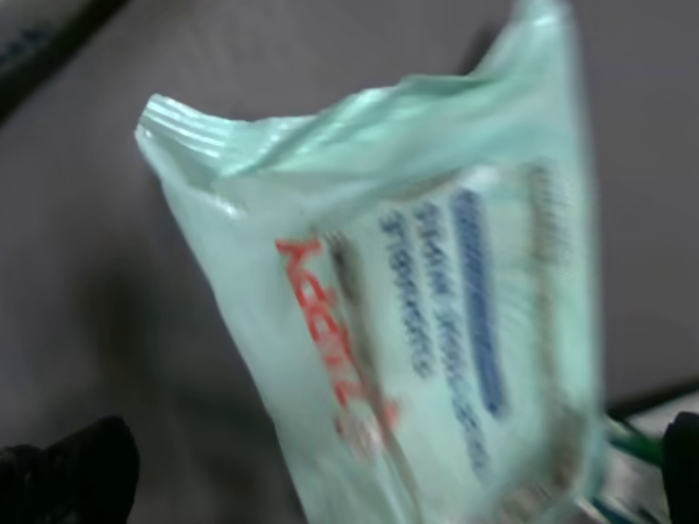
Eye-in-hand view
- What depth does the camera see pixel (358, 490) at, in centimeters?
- That's 10.2 cm.
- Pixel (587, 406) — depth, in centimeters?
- It's roughly 11.1 cm from the lens.
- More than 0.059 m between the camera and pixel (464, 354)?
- yes
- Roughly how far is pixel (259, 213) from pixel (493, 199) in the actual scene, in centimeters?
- It's about 3.9 cm.
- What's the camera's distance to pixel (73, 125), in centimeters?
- Its depth is about 9.9 cm.
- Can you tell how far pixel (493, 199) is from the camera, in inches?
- Looks like 3.4 in.
